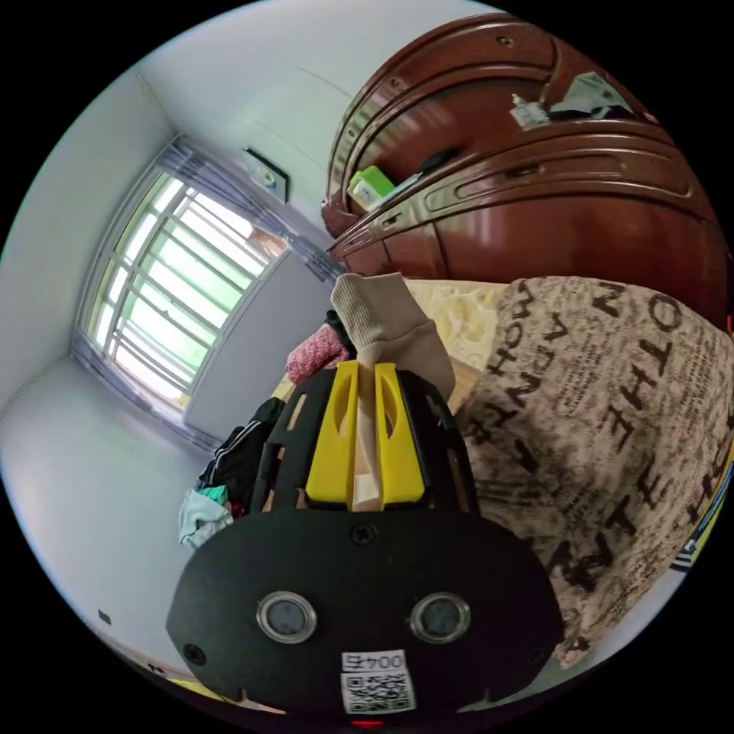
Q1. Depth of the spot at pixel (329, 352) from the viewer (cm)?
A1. 102 centimetres

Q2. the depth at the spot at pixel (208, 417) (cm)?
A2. 245 centimetres

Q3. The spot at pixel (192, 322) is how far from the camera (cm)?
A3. 206 centimetres

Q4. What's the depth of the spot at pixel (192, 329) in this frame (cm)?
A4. 210 centimetres

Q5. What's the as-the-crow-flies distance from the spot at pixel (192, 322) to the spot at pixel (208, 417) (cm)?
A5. 131 centimetres

